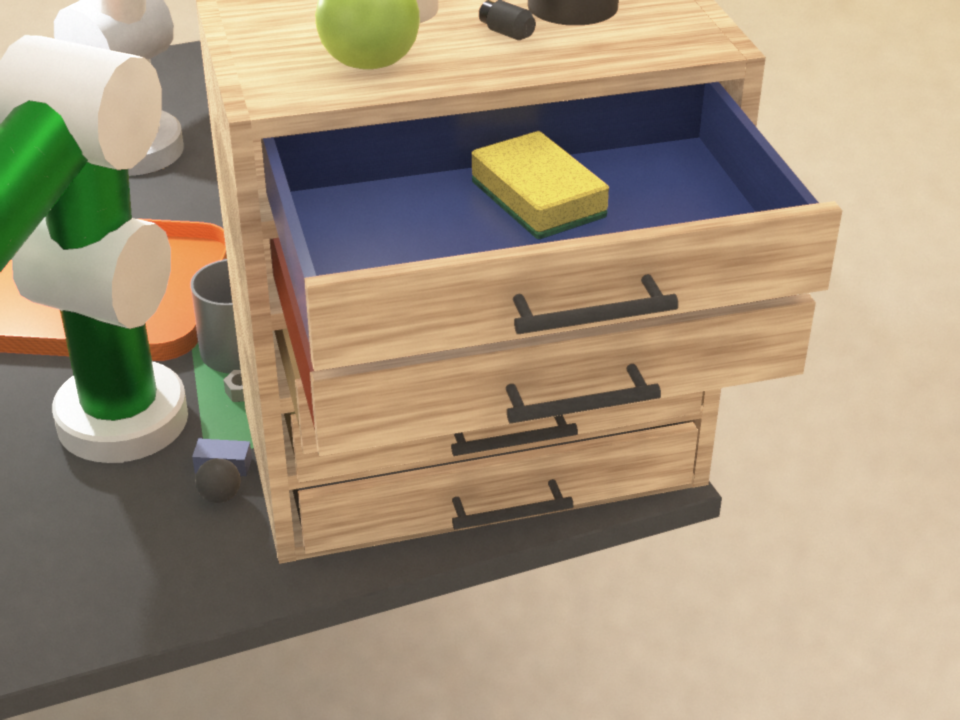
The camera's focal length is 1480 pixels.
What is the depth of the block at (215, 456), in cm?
145.4
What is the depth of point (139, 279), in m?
1.379
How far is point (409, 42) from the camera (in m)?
1.126
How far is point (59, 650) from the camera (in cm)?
128.2
